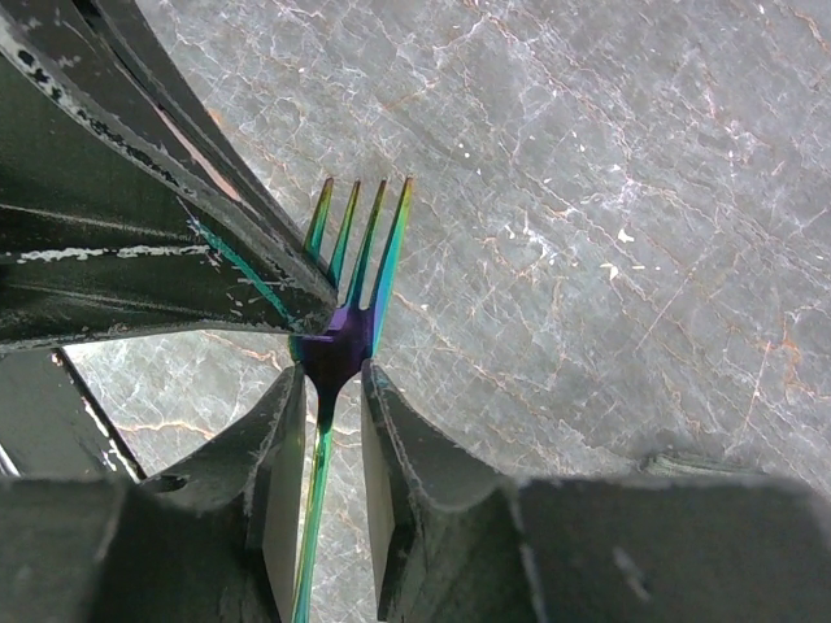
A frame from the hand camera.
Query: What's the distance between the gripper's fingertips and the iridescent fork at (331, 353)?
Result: 0.9 cm
